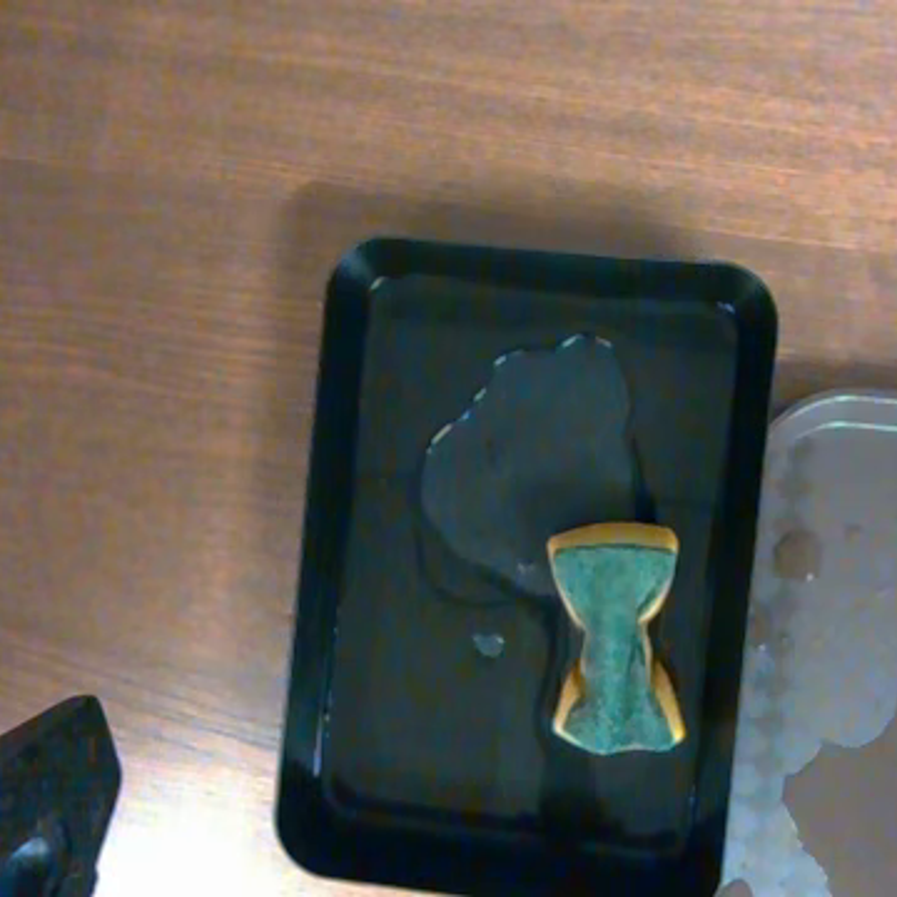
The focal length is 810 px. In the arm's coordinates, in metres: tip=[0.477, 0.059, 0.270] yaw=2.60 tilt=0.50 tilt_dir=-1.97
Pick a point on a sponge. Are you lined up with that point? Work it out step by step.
Sponge: at (611, 559)
Spot straight below the gripper: (562, 555)
Error right in the picture ≈ 0.020 m
Error up in the picture ≈ -0.001 m
Picture right, in the arm's axes = (cos(yaw), sin(yaw)) = (cos(2.60), sin(2.60)) = (-0.857, 0.516)
Picture up, in the arm's axes = (-sin(yaw), cos(yaw)) = (-0.516, -0.857)
Move = error right * picture right + error up * picture up = 0.020 * (-0.857, 0.516) + (-0.001) * (-0.516, -0.857) = (-0.017, 0.011) m
Target = tip + move = (0.477, 0.059) + (-0.017, 0.011) = (0.460, 0.070) m
Distance to move = sqrt((-0.017)^2 + 0.011^2) = 0.02025 m
Lined up (within 0.02 m)? 0.02025 >= 0.02, so no
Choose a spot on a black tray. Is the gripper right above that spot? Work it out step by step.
Black tray: at (442, 798)
Spot straight below the gripper: (562, 555)
Error right in the picture ≈ -0.055 m
Error up in the picture ≈ -0.116 m
Picture right, in the arm's axes = (cos(yaw), sin(yaw)) = (cos(2.60), sin(2.60)) = (-0.857, 0.516)
Picture up, in the arm's axes = (-sin(yaw), cos(yaw)) = (-0.516, -0.857)
Move = error right * picture right + error up * picture up = -0.055 * (-0.857, 0.516) + (-0.116) * (-0.516, -0.857) = (0.107, 0.071) m
Target = tip + move = (0.477, 0.059) + (0.107, 0.071) = (0.584, 0.130) m
Distance to move = sqrt(0.107^2 + 0.071^2) = 0.128 m
Lined up (within 0.02 m)? 0.128 >= 0.02, so no
